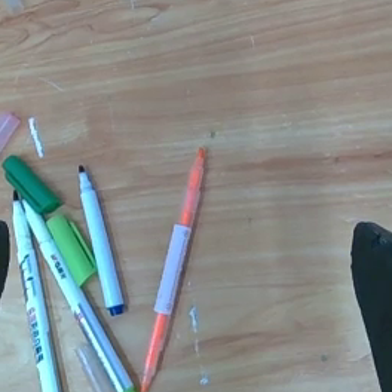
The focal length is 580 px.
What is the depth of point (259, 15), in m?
0.344
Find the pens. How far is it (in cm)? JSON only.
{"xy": [101, 244], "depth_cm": 32.5}
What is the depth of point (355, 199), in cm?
31.5
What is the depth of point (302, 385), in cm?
30.1
